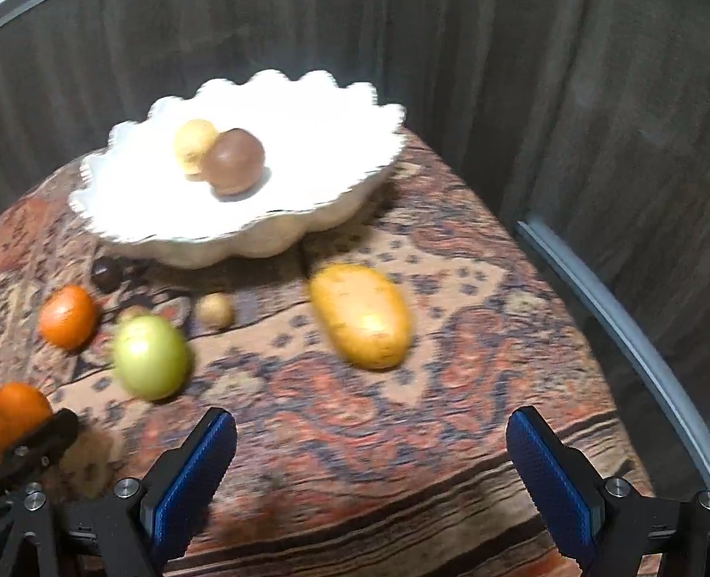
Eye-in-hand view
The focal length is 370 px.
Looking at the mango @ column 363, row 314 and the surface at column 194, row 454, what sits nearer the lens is the surface at column 194, row 454.
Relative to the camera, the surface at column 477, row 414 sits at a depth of 7 inches.
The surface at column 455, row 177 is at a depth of 14 inches.
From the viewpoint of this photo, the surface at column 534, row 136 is 13 inches away.
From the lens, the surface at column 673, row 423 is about 10 inches away.
